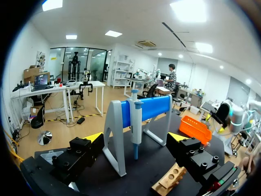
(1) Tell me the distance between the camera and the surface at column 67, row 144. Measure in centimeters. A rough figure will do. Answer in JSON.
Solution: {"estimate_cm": 92}
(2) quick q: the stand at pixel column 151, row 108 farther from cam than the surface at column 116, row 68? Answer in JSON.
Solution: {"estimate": false}
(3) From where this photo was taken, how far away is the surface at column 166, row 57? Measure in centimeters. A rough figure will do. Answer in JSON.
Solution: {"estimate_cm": 514}
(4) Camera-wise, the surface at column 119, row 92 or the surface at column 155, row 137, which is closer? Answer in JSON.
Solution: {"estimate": "surface at column 155, row 137"}
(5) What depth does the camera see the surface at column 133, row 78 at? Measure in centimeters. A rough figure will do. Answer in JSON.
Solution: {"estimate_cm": 350}
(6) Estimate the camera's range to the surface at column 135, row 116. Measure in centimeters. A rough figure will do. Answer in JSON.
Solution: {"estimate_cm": 21}
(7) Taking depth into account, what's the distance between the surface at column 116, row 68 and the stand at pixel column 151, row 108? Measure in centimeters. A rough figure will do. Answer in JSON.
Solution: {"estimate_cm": 460}
